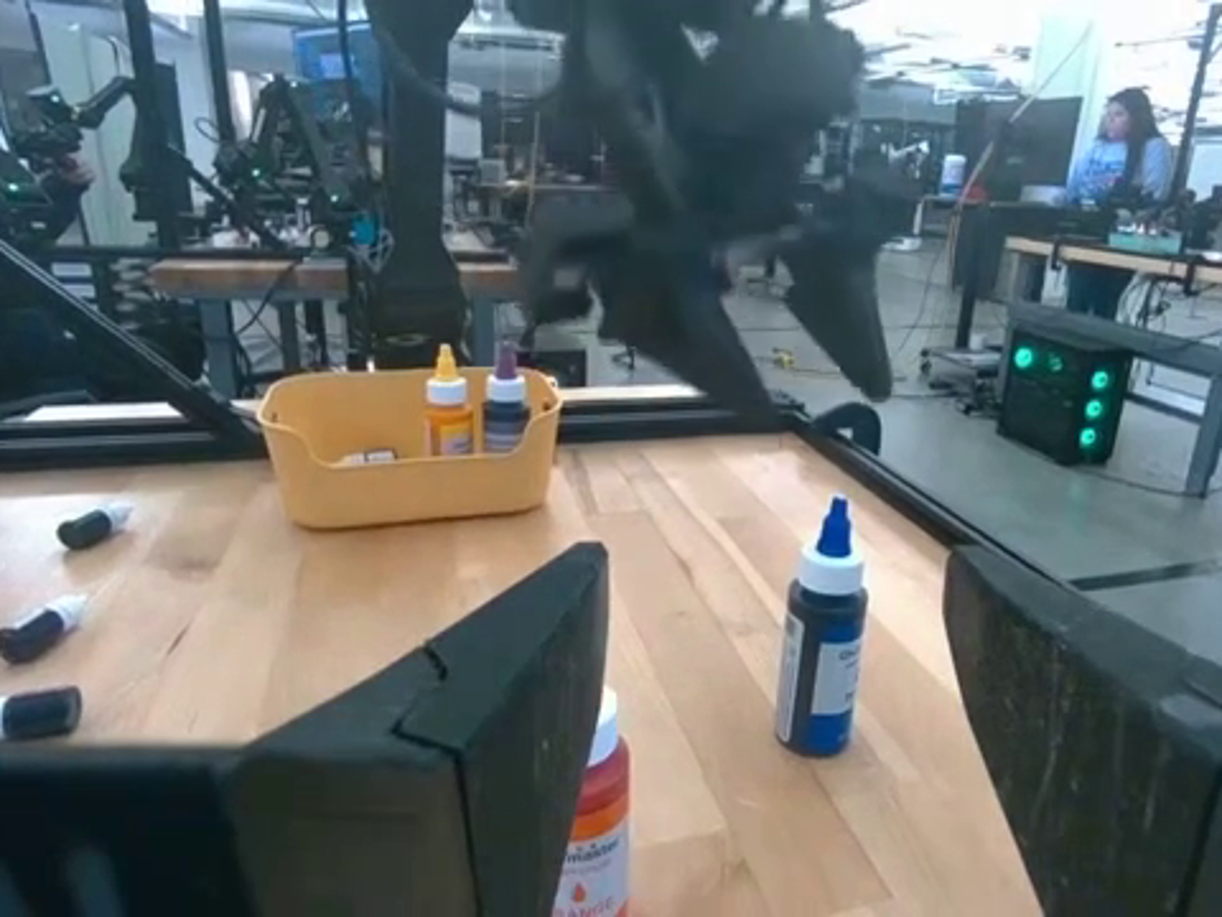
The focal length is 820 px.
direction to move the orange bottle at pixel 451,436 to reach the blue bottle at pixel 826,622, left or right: right
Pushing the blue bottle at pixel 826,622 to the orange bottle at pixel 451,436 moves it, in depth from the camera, farther
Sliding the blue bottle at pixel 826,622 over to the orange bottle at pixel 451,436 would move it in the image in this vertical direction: up.
